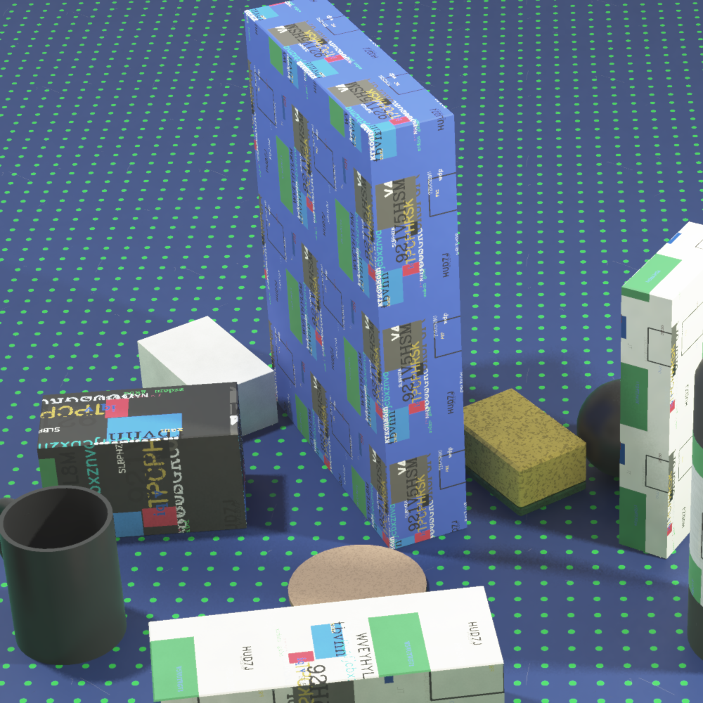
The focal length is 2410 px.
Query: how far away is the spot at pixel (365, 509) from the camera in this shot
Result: 5.2 feet
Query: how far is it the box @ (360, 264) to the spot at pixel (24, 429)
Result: 1.1 feet
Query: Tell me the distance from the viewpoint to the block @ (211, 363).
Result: 5.6 feet
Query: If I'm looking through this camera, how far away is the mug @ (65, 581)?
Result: 4.8 feet
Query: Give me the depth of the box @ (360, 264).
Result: 4.9 feet
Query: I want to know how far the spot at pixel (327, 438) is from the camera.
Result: 5.4 feet
